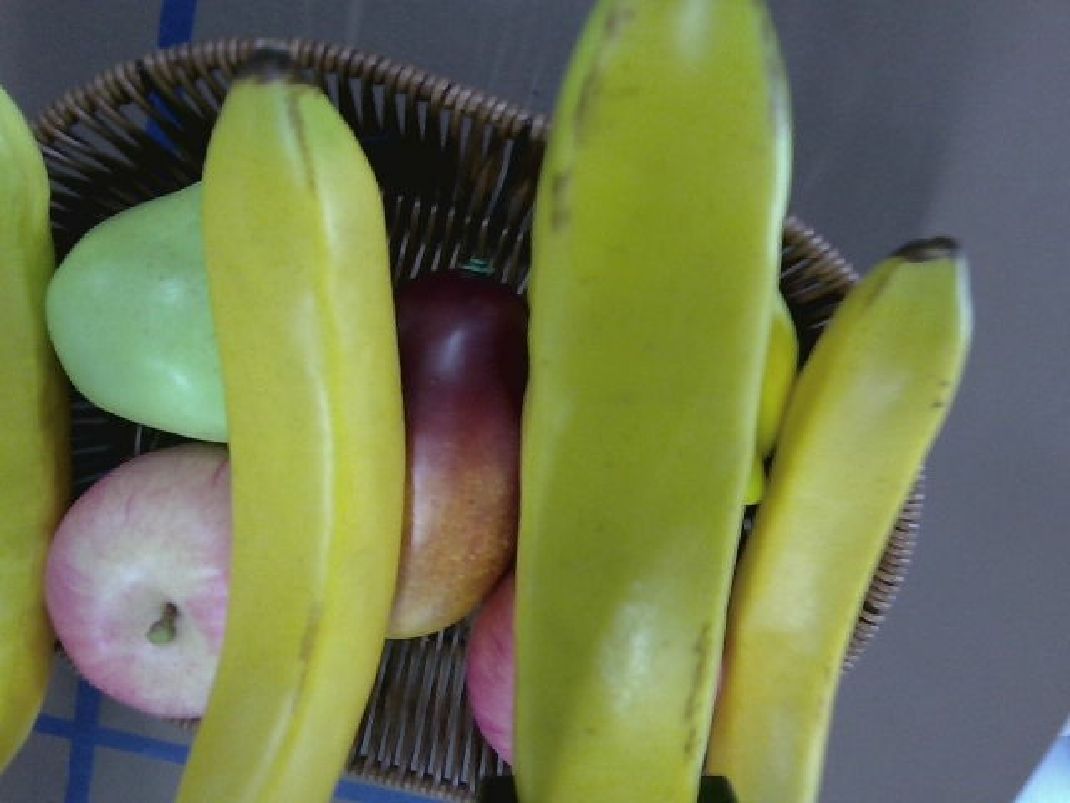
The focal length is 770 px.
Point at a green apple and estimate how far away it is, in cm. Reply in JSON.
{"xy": [127, 308], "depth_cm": 19.1}
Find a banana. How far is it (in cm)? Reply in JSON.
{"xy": [875, 392], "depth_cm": 19.4}
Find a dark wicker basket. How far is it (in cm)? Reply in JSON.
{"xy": [455, 154], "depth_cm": 22.3}
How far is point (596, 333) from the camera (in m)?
0.102
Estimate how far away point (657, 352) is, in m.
0.102
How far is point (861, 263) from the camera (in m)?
0.263
